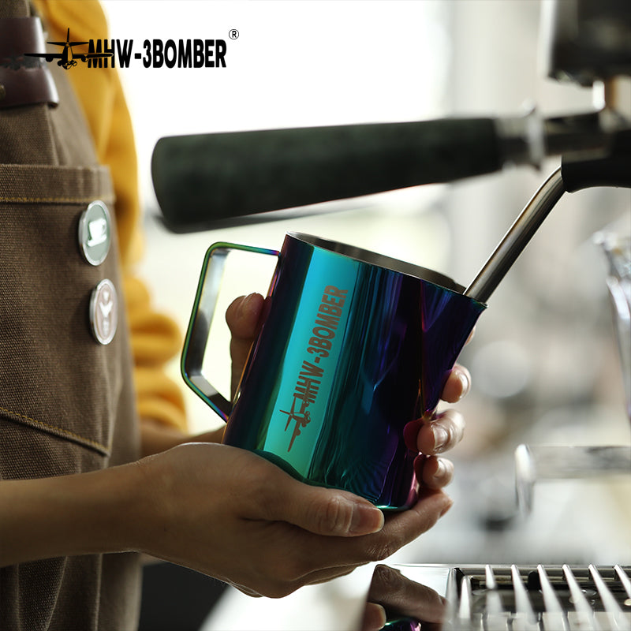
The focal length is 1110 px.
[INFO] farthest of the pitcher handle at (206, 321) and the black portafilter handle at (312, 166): pitcher handle
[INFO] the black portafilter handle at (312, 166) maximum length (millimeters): 133
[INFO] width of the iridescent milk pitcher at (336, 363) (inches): 4.1
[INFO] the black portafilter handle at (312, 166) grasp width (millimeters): 28
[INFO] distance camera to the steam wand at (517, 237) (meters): 0.445
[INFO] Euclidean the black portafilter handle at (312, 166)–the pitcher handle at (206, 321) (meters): 0.114
